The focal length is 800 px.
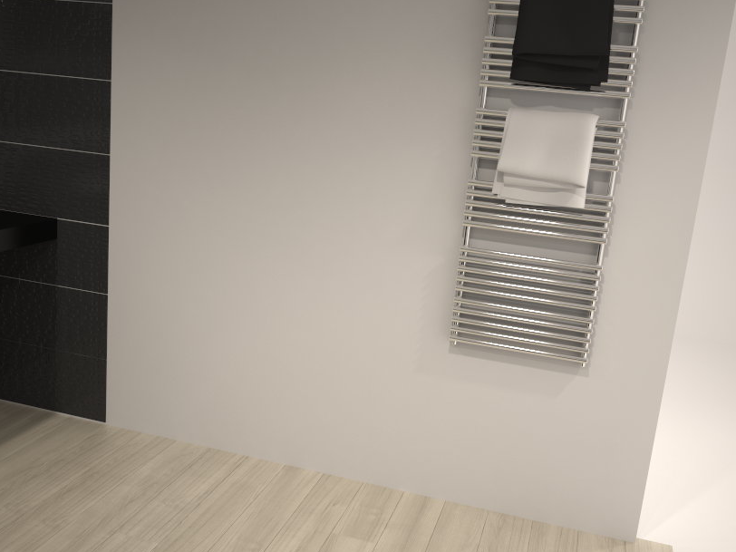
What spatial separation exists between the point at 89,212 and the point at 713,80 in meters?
2.30

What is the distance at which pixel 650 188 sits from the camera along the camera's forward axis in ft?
8.47

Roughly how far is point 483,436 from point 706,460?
1.30 metres

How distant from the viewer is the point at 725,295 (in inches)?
213

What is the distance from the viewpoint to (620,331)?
270cm

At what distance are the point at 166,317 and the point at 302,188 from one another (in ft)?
2.57

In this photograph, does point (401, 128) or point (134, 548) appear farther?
point (401, 128)

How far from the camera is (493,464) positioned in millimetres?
2914

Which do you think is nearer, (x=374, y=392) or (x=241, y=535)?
(x=241, y=535)

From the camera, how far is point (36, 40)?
10.1ft

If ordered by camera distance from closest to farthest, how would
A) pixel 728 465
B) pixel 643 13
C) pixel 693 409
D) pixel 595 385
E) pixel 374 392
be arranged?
pixel 643 13
pixel 595 385
pixel 374 392
pixel 728 465
pixel 693 409

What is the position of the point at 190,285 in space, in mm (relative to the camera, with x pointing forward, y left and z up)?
(3114, 689, -35)

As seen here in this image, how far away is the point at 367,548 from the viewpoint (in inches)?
104

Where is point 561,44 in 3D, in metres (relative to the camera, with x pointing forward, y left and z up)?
(2.44, -0.59, 0.70)

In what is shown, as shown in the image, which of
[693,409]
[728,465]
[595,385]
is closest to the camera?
[595,385]

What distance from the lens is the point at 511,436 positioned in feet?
9.43

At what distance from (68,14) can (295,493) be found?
1.99 meters

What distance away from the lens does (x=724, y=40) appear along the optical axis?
2.44m

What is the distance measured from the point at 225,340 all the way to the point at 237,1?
126 centimetres

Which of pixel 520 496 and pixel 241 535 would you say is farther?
pixel 520 496

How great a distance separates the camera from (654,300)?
265 centimetres

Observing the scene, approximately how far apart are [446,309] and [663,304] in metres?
0.72

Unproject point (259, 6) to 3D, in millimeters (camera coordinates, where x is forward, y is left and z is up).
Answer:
(2819, 381, 946)
